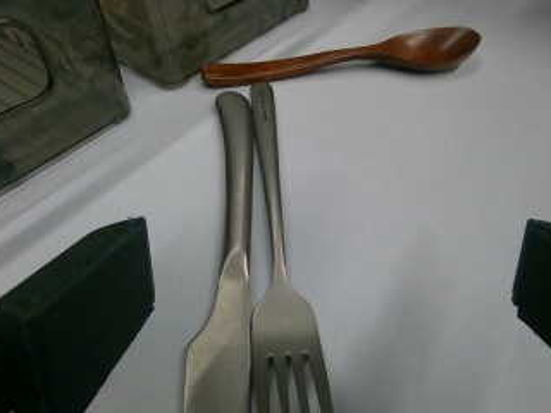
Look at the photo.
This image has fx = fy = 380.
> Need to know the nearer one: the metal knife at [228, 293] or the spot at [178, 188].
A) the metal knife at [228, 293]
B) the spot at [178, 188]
A
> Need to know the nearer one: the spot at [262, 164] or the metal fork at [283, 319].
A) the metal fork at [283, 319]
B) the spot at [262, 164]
A
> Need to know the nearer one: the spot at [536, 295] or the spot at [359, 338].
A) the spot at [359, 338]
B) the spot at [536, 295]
B
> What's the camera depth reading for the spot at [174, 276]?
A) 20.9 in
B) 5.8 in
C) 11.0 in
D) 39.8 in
B
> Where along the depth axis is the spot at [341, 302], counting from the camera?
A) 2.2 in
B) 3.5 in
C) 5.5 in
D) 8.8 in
C
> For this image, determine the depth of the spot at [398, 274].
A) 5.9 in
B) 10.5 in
A
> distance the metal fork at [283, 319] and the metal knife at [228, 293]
0.9 in
